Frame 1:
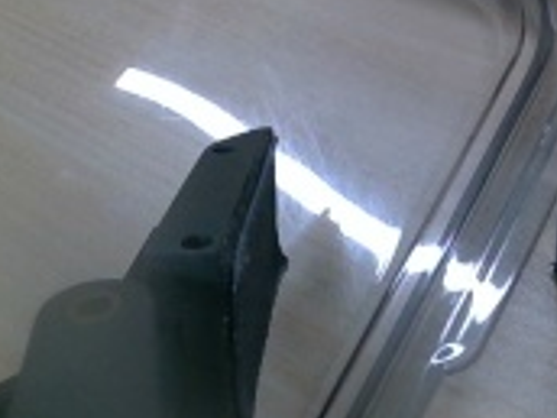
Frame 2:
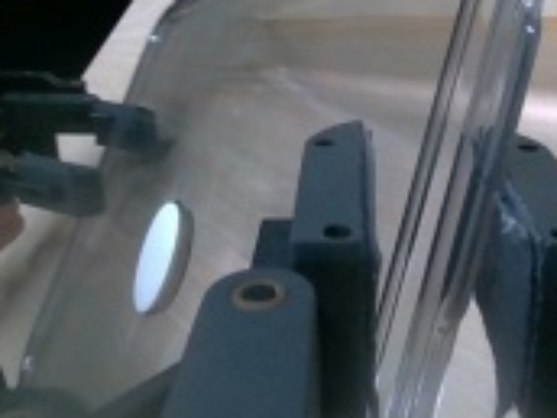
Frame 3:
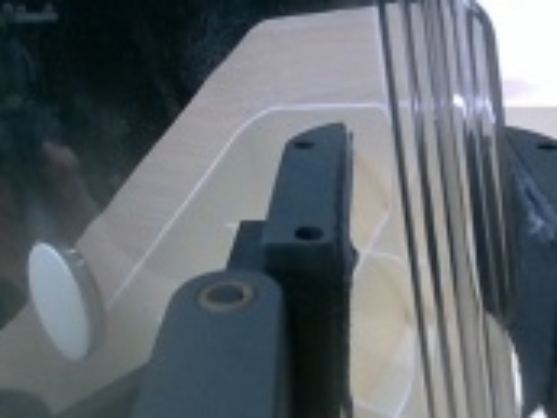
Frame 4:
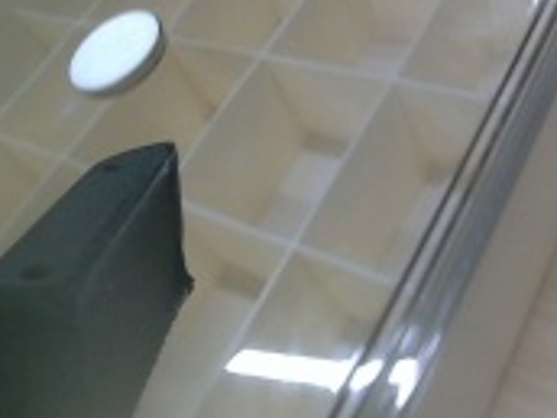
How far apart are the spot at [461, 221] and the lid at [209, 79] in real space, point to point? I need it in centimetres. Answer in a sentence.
The estimated distance from the lid at [209, 79] to the spot at [461, 221] is 16.2cm.
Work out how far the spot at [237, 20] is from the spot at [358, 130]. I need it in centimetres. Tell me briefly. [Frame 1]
Straight-line distance, the spot at [237, 20] to the spot at [358, 130]: 3.6cm.
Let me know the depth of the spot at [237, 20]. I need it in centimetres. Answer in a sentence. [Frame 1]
As far as I can tell, the spot at [237, 20] is 14.0cm from the camera.
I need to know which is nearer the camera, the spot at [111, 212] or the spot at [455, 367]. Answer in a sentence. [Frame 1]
Of the spot at [111, 212] and the spot at [455, 367], the one in front from the camera's view is the spot at [455, 367].
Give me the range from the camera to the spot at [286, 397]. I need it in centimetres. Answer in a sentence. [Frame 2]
As far as I can tell, the spot at [286, 397] is 5.8cm from the camera.
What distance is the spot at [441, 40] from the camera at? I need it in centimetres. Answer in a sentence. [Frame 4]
As far as I can tell, the spot at [441, 40] is 23.4cm from the camera.
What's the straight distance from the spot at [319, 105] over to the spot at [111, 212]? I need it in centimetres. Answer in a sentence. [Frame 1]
The vector from the spot at [319, 105] to the spot at [111, 212] has a length of 4.2cm.
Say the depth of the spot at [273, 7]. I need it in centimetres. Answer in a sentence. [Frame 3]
The spot at [273, 7] appears at a camera distance of 15.1cm.
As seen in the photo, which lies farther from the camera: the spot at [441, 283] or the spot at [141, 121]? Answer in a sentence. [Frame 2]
Of the pair the spot at [441, 283] and the spot at [141, 121], the one farther out is the spot at [141, 121].
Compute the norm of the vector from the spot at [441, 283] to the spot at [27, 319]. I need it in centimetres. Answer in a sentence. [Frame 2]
As the crow flies, the spot at [441, 283] to the spot at [27, 319] is 37.9cm.
